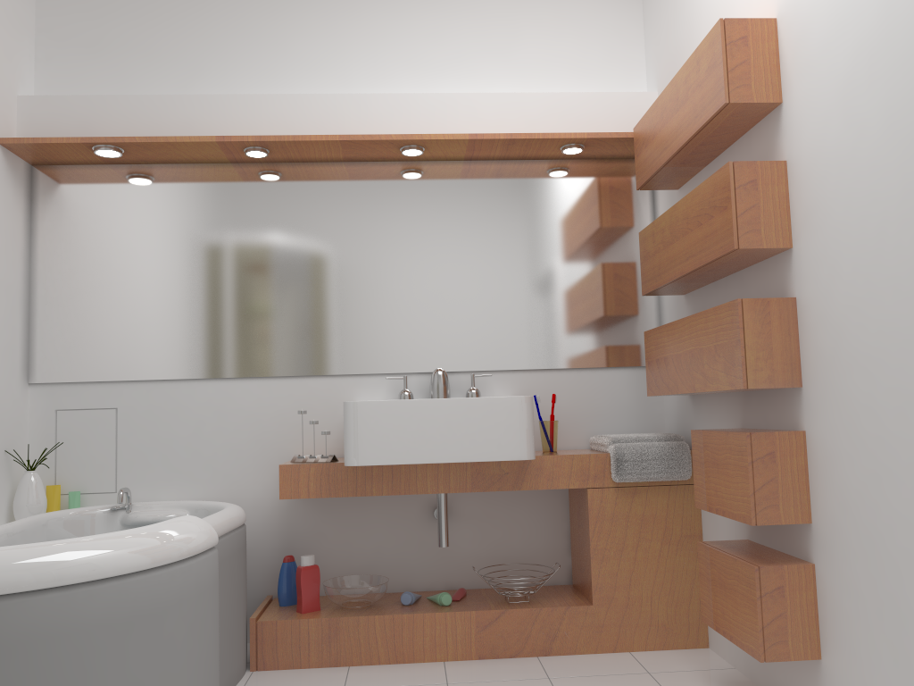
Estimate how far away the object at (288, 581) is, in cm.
301.0
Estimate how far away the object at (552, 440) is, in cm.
309.8
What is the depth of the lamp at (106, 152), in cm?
305.3
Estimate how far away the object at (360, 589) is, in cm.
295.7
